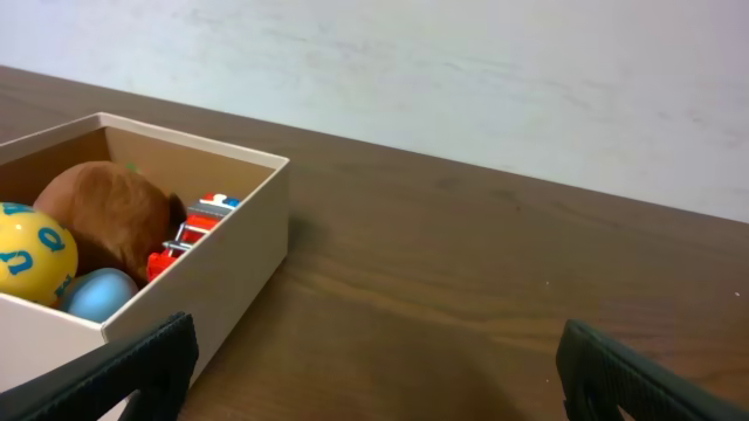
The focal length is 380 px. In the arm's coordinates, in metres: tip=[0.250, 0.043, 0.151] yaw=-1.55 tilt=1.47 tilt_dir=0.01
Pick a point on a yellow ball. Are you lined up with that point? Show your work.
Yellow ball: pixel (38, 243)
Going straight down, the gripper lands: below the picture
Error right in the picture ≈ -0.175 m
Error up in the picture ≈ 0.101 m
Picture right, in the arm's axes = (cos(yaw), sin(yaw)) = (cos(-1.55), sin(-1.55)) = (0.021, -1.000)
Picture up, in the arm's axes = (-sin(yaw), cos(yaw)) = (1.000, 0.021)
Move = error right × picture right + error up × picture up = -0.175 × (0.021, -1.000) + 0.101 × (1.000, 0.021) = (0.097, 0.177) m
Target = tip + move = (0.250, 0.043) + (0.097, 0.177) = (0.347, 0.220) m
Length of the move = √(0.097² + 0.177²) = 0.202 m
Lined up (within 0.02 m)? 0.202 ≥ 0.02, so no
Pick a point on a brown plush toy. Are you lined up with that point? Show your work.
Brown plush toy: pixel (115, 211)
Going straight down, the gripper lands: below the picture
Error right in the picture ≈ -0.173 m
Error up in the picture ≈ 0.161 m
Picture right, in the arm's axes = (cos(yaw), sin(yaw)) = (cos(-1.55), sin(-1.55)) = (0.021, -1.000)
Picture up, in the arm's axes = (-sin(yaw), cos(yaw)) = (1.000, 0.021)
Move = error right × picture right + error up × picture up = -0.173 × (0.021, -1.000) + 0.161 × (1.000, 0.021) = (0.157, 0.176) m
Target = tip + move = (0.250, 0.043) + (0.157, 0.176) = (0.407, 0.219) m
Length of the move = √(0.157² + 0.176²) = 0.236 m
Lined up (within 0.02 m)? 0.236 ≥ 0.02, so no
